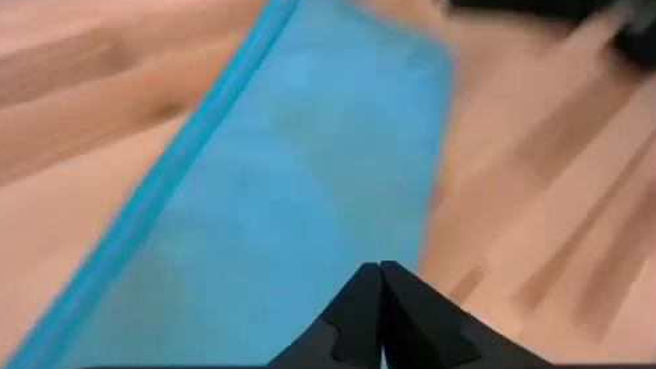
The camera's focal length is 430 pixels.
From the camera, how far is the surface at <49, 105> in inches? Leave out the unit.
9.2
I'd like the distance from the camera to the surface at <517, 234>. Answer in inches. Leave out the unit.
11.1
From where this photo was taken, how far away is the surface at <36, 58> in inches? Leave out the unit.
9.7
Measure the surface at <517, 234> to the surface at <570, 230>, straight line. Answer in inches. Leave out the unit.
1.9
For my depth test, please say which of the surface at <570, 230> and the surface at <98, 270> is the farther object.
surface at <570, 230>
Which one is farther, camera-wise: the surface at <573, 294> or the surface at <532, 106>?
surface at <532, 106>
